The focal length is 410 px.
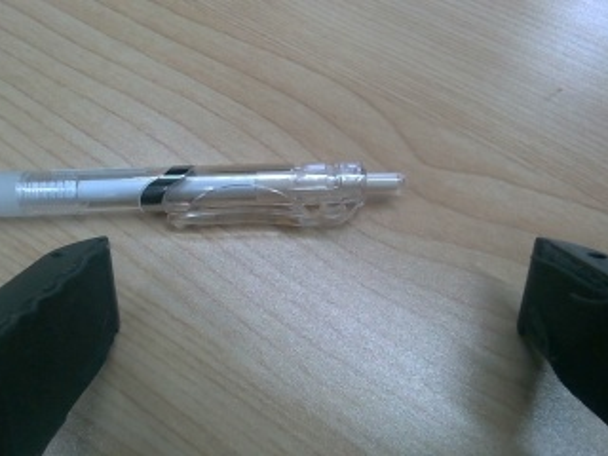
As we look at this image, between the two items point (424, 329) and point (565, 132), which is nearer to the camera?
point (424, 329)

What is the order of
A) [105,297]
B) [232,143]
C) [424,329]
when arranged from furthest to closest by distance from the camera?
1. [232,143]
2. [424,329]
3. [105,297]

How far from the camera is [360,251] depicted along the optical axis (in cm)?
10.6

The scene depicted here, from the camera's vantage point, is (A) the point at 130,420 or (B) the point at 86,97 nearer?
(A) the point at 130,420

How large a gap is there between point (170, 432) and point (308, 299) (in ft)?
0.14

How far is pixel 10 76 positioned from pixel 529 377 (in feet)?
0.56

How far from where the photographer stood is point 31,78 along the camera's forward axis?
0.418 feet

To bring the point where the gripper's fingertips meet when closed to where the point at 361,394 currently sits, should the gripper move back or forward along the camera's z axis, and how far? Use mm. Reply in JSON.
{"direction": "back", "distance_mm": 22}

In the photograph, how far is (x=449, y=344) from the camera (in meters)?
0.10

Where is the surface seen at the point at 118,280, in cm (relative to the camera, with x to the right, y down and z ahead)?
(-4.6, 1.3, 9.9)

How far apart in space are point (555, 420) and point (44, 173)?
5.22 inches

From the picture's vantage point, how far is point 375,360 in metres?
0.09

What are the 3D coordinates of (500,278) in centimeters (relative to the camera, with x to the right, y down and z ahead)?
(4.8, 1.2, 10.4)

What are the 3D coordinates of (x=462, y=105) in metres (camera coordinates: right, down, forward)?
(0.048, -0.038, 0.129)

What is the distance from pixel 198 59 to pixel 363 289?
9.2 centimetres

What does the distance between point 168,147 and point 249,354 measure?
64 millimetres

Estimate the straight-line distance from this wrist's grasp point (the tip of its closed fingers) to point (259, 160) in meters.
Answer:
0.03

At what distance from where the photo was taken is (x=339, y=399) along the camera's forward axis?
0.09m

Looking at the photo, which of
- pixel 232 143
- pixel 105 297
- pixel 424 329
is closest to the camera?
pixel 105 297

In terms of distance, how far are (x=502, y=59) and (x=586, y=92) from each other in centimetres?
2.7

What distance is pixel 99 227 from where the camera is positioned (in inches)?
4.15

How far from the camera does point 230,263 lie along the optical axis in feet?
0.34

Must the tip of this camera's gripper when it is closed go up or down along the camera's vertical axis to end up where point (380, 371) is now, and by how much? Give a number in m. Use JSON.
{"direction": "down", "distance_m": 0.026}

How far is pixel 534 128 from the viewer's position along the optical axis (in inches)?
4.97

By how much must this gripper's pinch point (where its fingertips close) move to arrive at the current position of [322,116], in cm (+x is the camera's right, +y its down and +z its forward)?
(0.3, -4.0, 1.2)

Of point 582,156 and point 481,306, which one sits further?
point 582,156

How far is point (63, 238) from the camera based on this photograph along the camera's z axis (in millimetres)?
104
